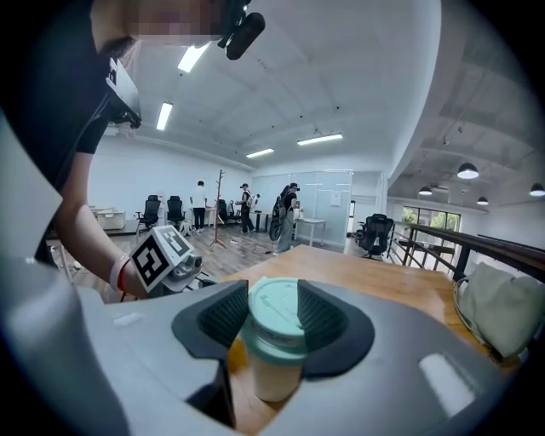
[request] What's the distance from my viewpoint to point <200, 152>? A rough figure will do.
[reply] Point <200, 152> sits about 393 cm away.
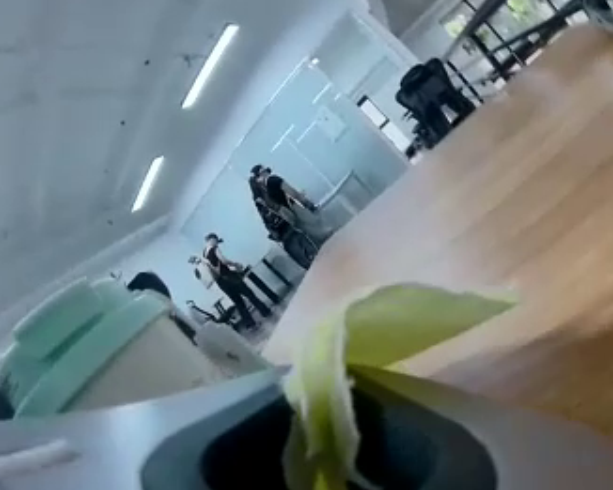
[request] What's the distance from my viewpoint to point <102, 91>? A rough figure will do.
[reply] Point <102, 91> sits about 290 cm away.
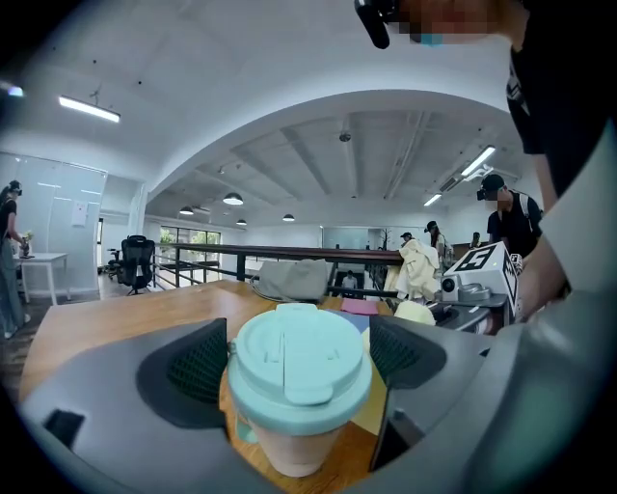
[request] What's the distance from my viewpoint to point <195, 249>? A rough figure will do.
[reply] Point <195, 249> sits about 135 cm away.
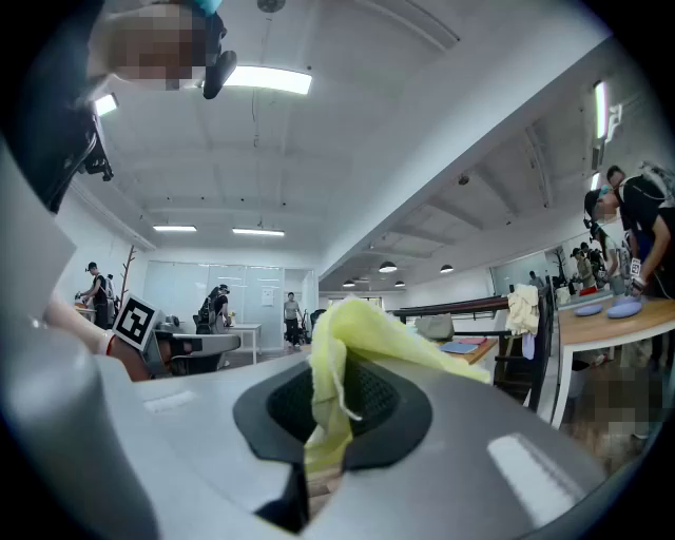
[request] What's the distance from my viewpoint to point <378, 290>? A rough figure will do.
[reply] Point <378, 290> sits about 691 cm away.
